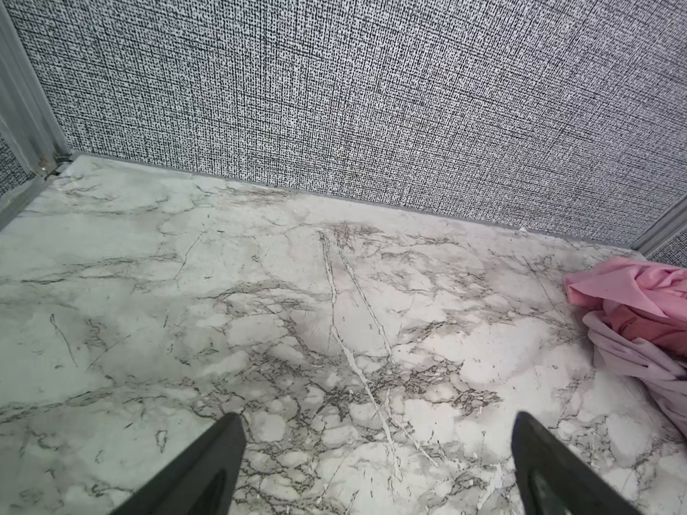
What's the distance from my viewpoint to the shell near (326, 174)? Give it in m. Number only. not in the image
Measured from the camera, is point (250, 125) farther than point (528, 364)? yes
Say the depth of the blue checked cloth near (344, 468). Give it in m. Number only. blue checked cloth not visible
